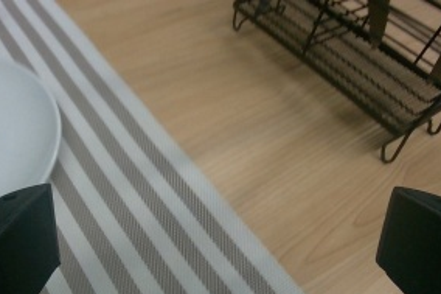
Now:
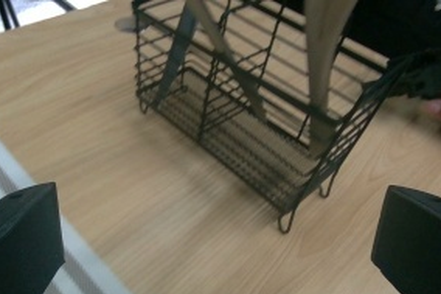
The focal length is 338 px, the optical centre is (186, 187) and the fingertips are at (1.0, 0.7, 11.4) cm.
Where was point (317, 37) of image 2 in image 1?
out of view
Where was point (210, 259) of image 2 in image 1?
[305, 176]
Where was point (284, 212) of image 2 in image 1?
[397, 137]
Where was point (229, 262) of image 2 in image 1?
[325, 182]
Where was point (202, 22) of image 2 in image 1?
out of view
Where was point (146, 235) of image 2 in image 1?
[238, 145]
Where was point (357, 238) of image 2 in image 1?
out of view
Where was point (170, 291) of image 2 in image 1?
[262, 200]
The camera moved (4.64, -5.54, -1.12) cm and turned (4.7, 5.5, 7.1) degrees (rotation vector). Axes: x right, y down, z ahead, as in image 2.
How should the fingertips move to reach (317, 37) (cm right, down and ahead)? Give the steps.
In image 1: out of view, so can't triangulate
Estimated depth ≈ 16.2 cm
Right of the camera = (x − centre x) × depth / focal length = (317 − 186) × 16.2 / 338 = 6.3 cm
Down from the camera = (y − centre y) × depth / focal length = (37 − 187) × 16.2 / 338 = -7.2 cm
From the fingertips = (right, down, depth) − fingertips = (6.3, -7.2, 16.2) − (1.0, 0.7, 11.4) = (5.3, -7.9, 4.8) cm
If I closed now, would that point be between the fingertips? no
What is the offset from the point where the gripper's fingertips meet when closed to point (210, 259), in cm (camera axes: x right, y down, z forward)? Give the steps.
In image 1: (305, 176)
Lens distortion: small
With the camera's turn undone = (305, 176) rotated by (-4.7, -5.5, -7.1) degrees = (269, 191)
Shift in y = 191 − 259 = -68 px
Pixels from centre = 191 − 187 = 4 px
Depth = (focal length × move down − pixels from centre × move ahead) / shift = (338 × (-5.54) − 4 × (-1.12)) / (-68) = (-1872.52 − (-4.48)) / (-68) = -1868.04 / (-68) = 27.5 cm
Right of the camera = (x − centre x) × depth / focal length = (210 − 186) × 27.5 / 338 = 2.0 cm
Down from the camera = (y − centre y) × depth / focal length = (259 − 187) × 27.5 / 338 = 5.9 cm
From the fingertips = (right, down, depth) − fingertips = (2.0, 5.9, 27.5) − (1.0, 0.7, 11.4) = (1.0, 5.2, 16.1) cm
If I closed now, would that point be between the fingertips? no
